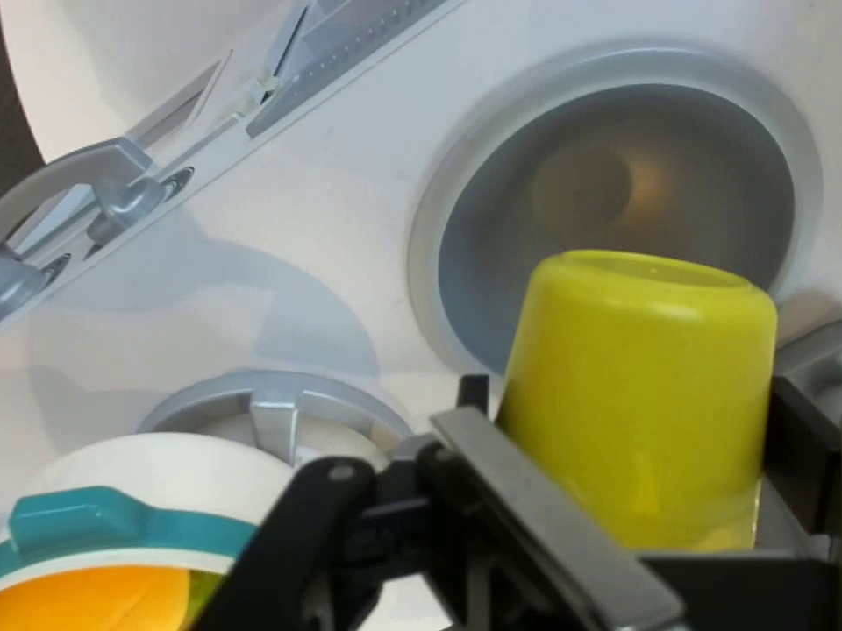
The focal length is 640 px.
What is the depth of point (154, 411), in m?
0.263
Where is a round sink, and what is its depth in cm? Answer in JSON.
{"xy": [705, 166], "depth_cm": 24.4}
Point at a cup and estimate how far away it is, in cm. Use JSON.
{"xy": [642, 386], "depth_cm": 11.9}
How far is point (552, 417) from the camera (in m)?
0.127
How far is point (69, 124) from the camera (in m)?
0.598
